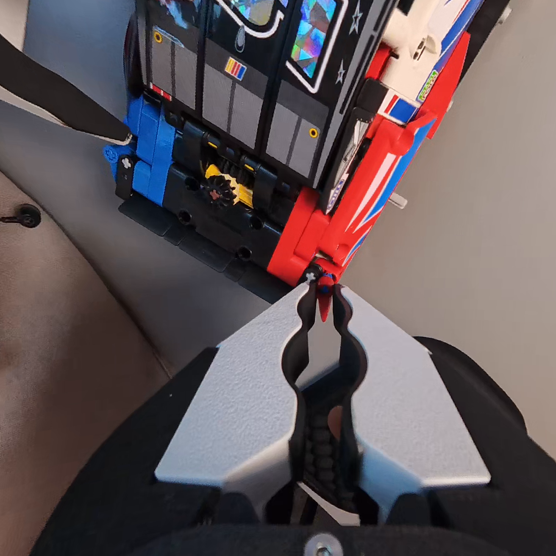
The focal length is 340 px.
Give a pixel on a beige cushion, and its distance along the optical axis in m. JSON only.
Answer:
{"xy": [46, 384], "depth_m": 0.232}

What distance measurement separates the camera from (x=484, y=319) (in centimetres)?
17.5

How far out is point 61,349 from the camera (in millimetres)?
244

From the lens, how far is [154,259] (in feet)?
0.844

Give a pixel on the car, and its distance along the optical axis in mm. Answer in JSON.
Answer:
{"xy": [302, 235], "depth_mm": 146}

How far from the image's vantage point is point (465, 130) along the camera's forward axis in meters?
0.148

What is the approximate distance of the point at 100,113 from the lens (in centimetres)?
15.3

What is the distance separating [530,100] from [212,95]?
0.408ft

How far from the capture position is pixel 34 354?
0.235 meters

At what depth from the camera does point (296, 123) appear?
117mm

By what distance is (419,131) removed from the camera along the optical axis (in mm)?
130

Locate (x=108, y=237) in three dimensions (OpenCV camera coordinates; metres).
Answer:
(-0.115, -0.025, 0.266)

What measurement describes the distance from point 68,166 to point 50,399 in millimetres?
149

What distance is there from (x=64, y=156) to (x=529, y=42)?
258mm

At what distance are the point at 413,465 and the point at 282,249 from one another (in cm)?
10.6

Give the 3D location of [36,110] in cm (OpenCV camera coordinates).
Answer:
(-8.3, -5.7, 14.4)
